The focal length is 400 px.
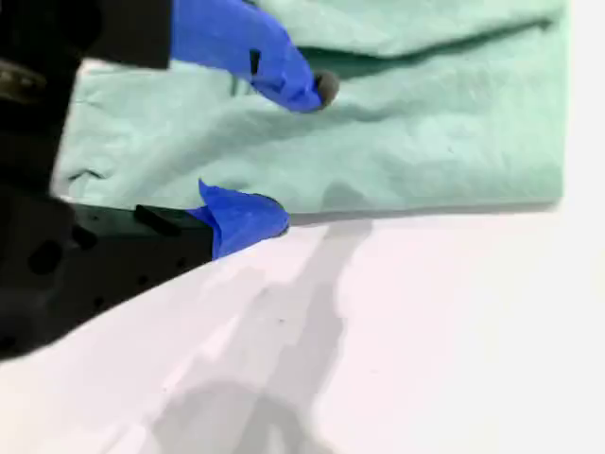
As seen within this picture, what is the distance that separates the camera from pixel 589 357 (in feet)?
0.426

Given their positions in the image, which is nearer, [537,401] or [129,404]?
[537,401]

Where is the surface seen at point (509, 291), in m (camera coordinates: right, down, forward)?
(0.066, 0.029, 0.147)

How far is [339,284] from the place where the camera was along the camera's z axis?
0.172 metres

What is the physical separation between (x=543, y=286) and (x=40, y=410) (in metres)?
0.230

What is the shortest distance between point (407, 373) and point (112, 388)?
0.136m

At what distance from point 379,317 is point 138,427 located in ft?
0.376

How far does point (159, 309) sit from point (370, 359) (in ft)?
0.358

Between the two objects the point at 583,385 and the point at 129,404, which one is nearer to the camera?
the point at 583,385

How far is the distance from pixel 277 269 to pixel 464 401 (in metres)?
0.094

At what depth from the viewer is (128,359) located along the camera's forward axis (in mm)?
194

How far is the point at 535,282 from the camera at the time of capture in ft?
0.476

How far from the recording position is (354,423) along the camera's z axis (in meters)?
0.145

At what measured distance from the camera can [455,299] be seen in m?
0.152

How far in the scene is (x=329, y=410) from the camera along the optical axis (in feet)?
0.493

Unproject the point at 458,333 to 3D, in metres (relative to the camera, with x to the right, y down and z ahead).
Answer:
(0.048, 0.045, 0.146)

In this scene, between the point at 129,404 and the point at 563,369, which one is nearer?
the point at 563,369

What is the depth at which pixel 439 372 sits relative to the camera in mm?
143

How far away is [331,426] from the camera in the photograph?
14.8cm

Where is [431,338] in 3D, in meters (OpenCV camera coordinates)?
(0.039, 0.048, 0.149)
